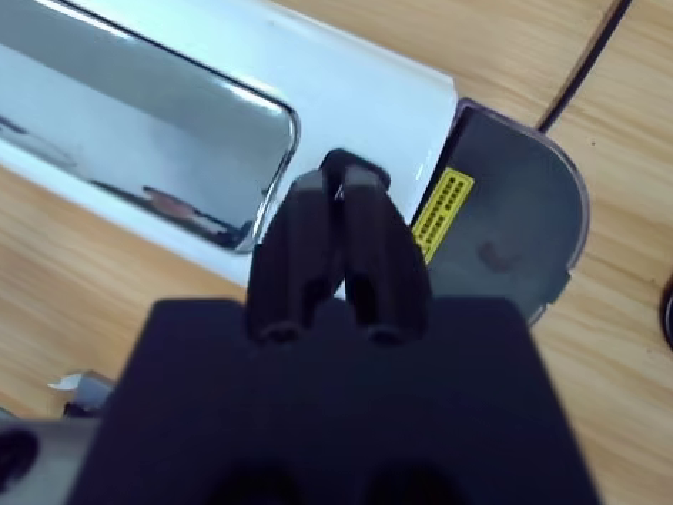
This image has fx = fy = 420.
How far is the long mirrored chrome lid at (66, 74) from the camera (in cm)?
13.9
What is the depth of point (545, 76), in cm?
30.8
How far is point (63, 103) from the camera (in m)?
0.131
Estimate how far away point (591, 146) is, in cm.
31.3
